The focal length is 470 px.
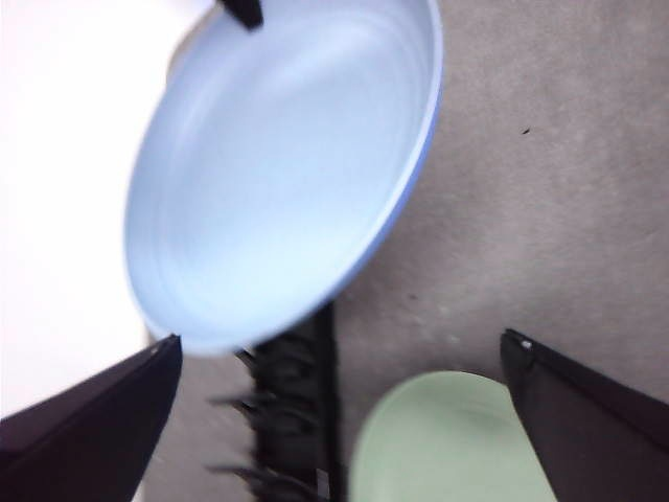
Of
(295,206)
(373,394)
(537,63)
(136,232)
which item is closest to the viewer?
(295,206)

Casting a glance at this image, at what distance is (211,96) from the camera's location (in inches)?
12.31

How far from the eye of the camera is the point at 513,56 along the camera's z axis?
397 millimetres

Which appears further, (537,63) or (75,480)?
(537,63)

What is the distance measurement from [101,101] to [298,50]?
674 mm

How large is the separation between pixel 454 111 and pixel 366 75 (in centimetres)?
19.8

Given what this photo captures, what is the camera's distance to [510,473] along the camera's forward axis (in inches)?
12.99

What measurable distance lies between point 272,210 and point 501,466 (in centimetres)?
24.1

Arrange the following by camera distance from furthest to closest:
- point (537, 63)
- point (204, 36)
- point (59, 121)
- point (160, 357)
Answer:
point (59, 121), point (537, 63), point (204, 36), point (160, 357)

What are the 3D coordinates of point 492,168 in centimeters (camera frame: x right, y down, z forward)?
(12.3, -6.8, 38.8)

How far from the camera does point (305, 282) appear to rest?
23.4cm

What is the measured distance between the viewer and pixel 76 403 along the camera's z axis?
0.299 ft

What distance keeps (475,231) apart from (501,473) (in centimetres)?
18.0

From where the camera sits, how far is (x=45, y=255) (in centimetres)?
69.0

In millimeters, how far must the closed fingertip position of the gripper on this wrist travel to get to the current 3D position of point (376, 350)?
312

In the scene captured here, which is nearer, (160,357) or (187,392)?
(160,357)

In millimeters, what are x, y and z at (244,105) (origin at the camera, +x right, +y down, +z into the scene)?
(-62, -93, 301)

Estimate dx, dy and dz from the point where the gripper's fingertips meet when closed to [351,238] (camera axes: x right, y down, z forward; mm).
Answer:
(5, -33, 96)

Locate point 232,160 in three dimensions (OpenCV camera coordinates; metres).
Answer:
(-0.068, -0.057, 0.295)

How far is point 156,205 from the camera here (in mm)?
301

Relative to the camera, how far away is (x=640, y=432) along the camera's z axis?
0.265ft

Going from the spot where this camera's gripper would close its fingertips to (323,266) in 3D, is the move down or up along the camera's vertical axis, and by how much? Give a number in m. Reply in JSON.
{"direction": "up", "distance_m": 0.020}

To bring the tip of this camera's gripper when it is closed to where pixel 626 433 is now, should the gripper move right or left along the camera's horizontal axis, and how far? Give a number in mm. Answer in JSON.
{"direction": "right", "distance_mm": 50}

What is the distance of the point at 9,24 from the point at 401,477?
33.48 inches

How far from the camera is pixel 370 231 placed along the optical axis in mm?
196

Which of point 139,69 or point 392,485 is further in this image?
point 139,69

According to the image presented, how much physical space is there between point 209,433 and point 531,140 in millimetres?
502
